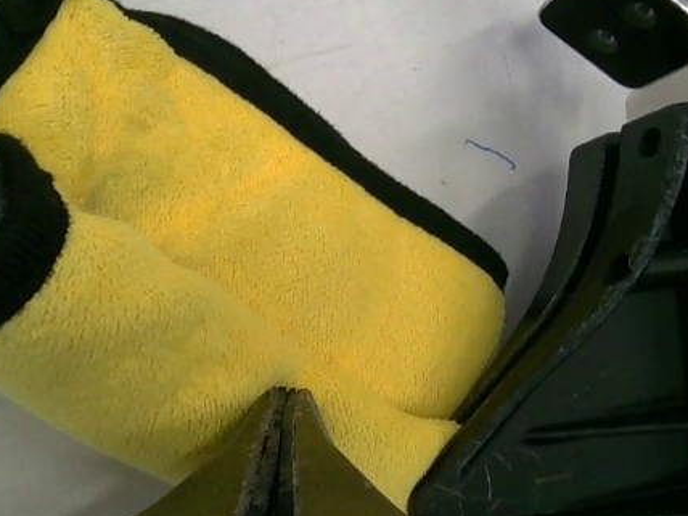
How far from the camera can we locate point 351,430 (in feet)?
0.471

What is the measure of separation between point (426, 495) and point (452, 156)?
107mm

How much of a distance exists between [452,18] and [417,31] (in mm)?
17

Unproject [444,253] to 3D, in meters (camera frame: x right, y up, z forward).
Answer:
(0.029, 0.001, 0.184)

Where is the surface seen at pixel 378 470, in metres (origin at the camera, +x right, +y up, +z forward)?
(0.008, -0.050, 0.145)

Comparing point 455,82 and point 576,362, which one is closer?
point 576,362

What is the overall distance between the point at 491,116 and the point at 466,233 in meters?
0.047

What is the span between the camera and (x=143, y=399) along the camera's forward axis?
0.120 m

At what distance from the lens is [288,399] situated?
0.136 m

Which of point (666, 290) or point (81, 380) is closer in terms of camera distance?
point (81, 380)

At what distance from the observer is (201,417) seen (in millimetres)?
126

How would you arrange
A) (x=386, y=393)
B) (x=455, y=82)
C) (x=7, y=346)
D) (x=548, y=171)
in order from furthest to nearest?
1. (x=548, y=171)
2. (x=455, y=82)
3. (x=386, y=393)
4. (x=7, y=346)

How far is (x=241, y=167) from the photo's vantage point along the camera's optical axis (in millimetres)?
156

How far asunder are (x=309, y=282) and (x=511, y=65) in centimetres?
12.2

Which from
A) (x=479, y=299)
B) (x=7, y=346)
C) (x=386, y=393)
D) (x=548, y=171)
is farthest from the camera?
(x=548, y=171)

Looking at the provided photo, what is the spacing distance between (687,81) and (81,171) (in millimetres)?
160

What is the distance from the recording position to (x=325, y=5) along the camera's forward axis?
18.6 cm

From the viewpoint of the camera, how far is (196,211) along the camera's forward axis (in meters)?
0.147

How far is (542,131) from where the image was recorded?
0.758 feet

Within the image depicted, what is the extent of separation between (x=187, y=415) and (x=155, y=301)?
0.025 meters

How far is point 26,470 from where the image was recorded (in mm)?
129

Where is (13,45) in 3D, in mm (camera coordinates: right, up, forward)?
(-69, 44, 131)
